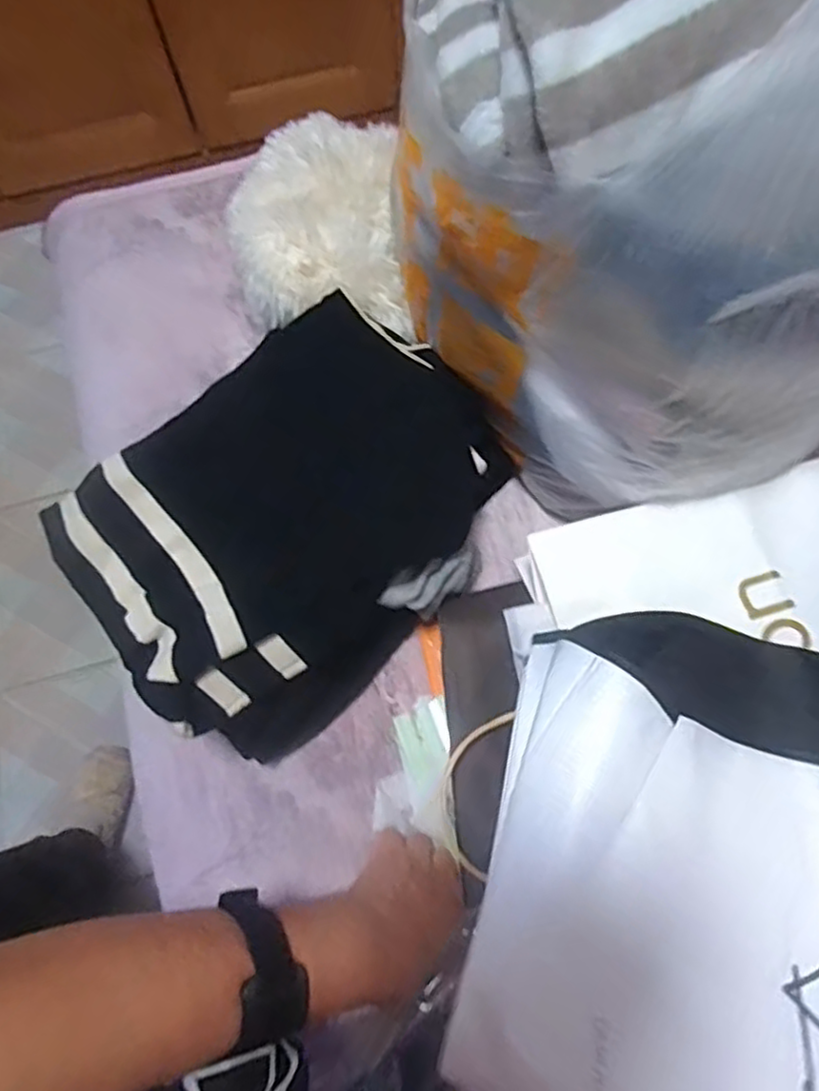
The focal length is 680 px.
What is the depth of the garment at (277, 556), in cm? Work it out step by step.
Edges: (123, 668), (478, 396)
Physical size: about 32.3 cm
Size in the image = sqrt((478 - 123)^2 + (668 - 396)^2) = 447 px
Depth = focal length * physical size / size in the image = 680 * 32.3 / 447 = 49.1 cm
